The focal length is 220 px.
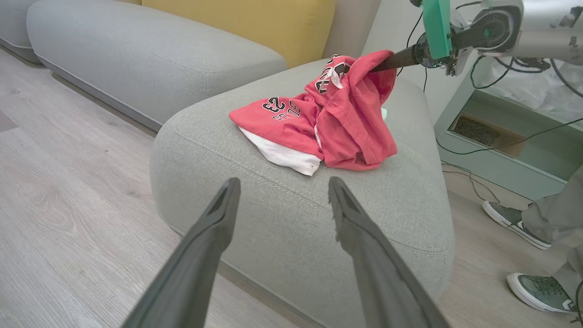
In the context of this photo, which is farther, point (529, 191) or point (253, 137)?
point (529, 191)

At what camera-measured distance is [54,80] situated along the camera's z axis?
3.489 ft

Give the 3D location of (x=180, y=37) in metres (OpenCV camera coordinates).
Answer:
(-0.399, -0.436, 0.798)

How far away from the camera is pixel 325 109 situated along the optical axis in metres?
0.331

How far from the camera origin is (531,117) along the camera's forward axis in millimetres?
1084

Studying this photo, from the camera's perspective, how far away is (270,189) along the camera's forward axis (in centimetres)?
33.2

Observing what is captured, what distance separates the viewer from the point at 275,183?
0.333 m

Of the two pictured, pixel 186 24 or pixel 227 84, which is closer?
pixel 227 84

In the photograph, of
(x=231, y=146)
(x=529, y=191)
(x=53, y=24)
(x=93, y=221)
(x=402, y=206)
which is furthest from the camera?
(x=529, y=191)

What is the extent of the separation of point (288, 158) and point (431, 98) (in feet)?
4.431

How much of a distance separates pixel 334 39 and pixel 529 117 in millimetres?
1097

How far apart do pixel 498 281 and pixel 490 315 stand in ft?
0.535

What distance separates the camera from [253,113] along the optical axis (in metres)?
0.371

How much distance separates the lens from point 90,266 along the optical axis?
47.9cm

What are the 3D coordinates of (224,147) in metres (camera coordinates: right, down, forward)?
(-0.107, -0.015, 0.366)

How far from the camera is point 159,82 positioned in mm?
705

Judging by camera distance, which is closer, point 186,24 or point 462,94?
point 186,24

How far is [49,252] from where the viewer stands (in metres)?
0.477

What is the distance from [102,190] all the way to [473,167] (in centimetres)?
171.4

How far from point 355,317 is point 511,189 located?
1423 millimetres

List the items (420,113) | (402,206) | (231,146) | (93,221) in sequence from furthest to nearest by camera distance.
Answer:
(420,113) > (93,221) > (231,146) > (402,206)

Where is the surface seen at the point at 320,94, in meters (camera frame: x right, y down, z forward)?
(0.050, -0.102, 0.360)

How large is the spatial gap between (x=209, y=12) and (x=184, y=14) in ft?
0.642
